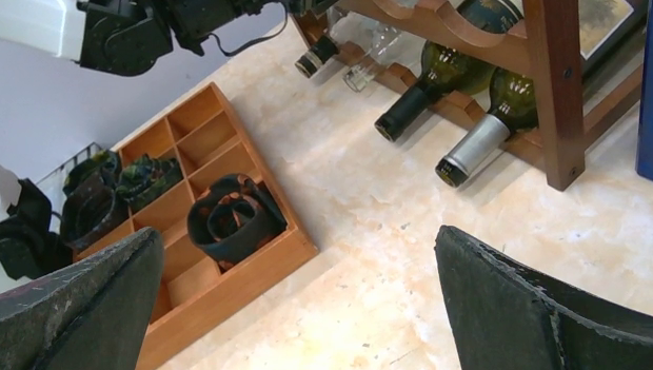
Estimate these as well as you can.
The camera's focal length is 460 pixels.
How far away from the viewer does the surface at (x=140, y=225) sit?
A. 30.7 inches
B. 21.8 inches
B

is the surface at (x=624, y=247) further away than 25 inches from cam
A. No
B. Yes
A

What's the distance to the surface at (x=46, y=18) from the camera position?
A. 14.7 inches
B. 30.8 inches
A

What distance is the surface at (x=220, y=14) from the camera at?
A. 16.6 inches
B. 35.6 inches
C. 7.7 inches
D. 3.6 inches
A

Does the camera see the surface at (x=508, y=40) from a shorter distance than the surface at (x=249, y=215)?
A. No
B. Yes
B

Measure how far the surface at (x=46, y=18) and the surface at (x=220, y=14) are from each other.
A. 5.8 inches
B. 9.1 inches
A

